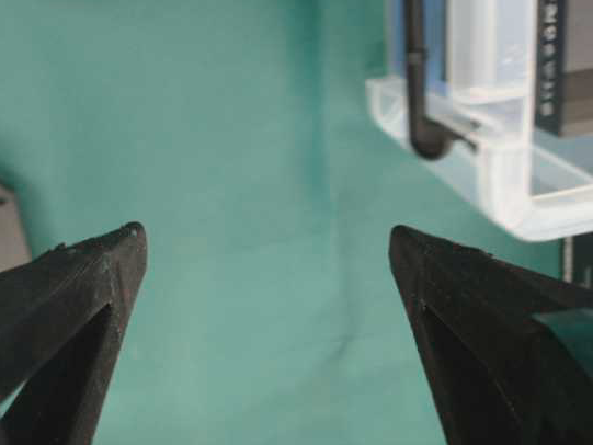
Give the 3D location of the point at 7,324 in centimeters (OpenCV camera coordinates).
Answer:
(-4.1, 1.5, 9.8)

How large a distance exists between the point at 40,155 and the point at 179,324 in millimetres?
129

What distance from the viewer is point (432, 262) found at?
0.135m

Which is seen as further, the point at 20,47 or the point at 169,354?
the point at 169,354

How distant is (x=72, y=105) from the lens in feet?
1.178

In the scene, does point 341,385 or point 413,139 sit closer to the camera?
point 413,139

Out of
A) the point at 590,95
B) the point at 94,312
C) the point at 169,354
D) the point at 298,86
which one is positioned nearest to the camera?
the point at 94,312

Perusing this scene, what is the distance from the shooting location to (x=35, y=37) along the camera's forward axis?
344 mm

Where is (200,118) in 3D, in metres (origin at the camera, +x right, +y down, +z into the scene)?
(-0.052, -0.056, 0.376)

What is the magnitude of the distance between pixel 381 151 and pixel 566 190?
0.142 m

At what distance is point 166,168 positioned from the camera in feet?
1.251

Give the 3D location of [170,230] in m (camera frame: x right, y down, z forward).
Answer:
(-0.072, 0.005, 0.395)

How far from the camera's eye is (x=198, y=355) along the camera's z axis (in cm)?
42.8

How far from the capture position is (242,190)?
15.57 inches

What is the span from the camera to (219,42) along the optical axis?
36.4 cm

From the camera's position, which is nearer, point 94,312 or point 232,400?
point 94,312

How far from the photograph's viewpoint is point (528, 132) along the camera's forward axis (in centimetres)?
25.6

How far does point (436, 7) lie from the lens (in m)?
0.286

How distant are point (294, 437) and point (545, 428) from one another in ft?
1.292

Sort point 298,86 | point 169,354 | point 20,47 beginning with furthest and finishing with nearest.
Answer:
point 169,354
point 298,86
point 20,47

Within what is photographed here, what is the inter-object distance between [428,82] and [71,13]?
0.587 ft

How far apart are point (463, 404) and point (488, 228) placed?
0.326m

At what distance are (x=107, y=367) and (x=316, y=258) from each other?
11.29 inches
